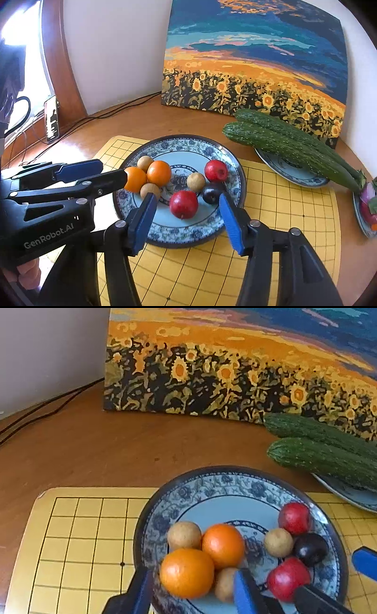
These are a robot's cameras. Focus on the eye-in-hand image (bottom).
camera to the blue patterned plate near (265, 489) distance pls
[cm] Approx. 24.0 cm
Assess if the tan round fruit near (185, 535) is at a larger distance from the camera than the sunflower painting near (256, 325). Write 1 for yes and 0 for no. 0
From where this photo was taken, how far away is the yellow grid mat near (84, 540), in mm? Approx. 189 mm
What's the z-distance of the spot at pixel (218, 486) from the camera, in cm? Approx. 23.8 cm
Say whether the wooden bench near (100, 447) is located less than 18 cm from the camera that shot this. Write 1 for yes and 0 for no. 0
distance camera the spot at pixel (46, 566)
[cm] Approx. 16.6 cm
